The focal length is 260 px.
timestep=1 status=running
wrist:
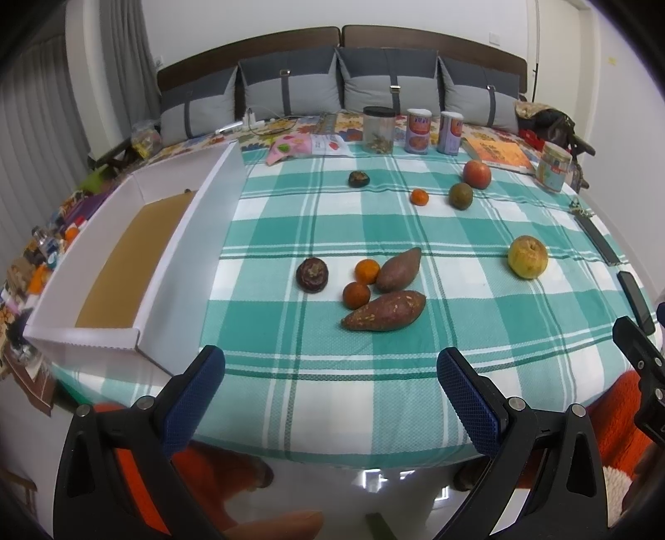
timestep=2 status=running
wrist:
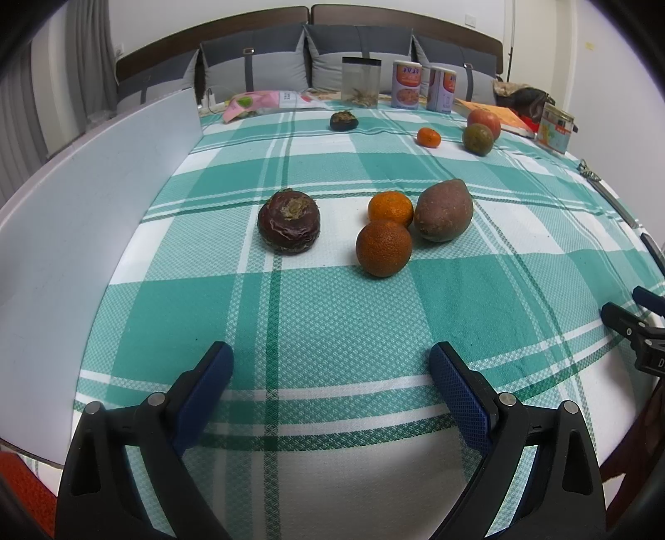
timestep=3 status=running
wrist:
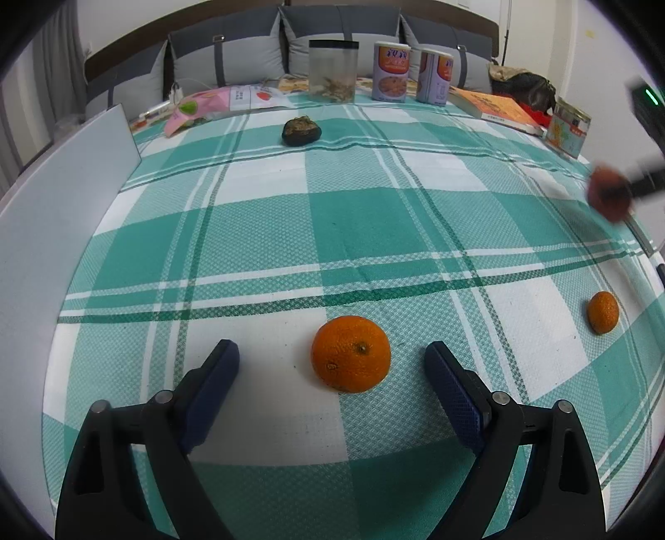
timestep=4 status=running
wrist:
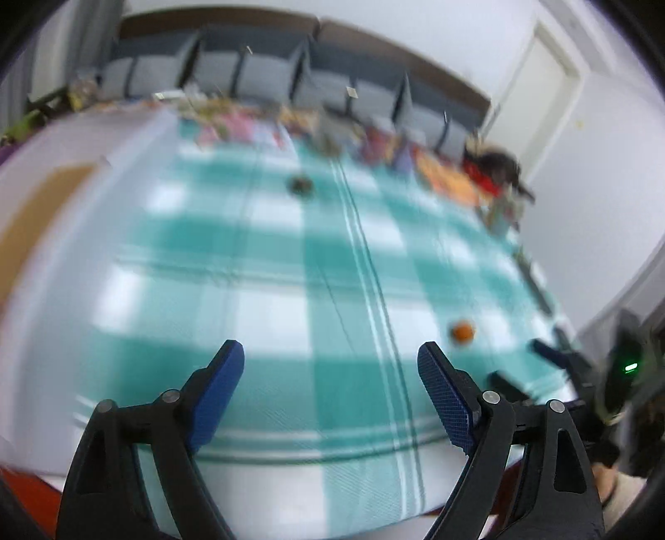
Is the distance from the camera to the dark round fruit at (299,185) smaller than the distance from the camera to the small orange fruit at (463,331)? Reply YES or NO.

NO

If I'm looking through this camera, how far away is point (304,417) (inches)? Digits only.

7.3

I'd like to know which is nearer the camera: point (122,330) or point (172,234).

point (122,330)

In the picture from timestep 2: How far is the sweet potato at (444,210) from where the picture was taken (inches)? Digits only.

5.5

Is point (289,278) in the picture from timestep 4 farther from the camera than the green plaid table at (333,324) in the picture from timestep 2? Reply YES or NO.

YES

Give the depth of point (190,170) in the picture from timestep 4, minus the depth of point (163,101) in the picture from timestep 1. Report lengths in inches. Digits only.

-30.3

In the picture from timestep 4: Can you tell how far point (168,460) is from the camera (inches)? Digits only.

1.7

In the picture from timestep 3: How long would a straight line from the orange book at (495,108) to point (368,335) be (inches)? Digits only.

22.5

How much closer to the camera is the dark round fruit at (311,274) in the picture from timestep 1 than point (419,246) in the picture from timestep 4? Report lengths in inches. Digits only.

3.9

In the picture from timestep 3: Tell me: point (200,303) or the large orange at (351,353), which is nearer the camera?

large orange at (351,353)

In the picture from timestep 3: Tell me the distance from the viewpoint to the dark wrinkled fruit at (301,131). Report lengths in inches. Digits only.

9.2

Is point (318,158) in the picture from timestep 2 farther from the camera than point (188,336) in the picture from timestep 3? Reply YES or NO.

YES

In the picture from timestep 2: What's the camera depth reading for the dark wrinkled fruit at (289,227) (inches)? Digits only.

5.9

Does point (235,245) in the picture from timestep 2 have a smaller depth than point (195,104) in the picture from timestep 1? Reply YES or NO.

YES

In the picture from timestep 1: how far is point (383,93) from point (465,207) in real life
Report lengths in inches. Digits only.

43.0

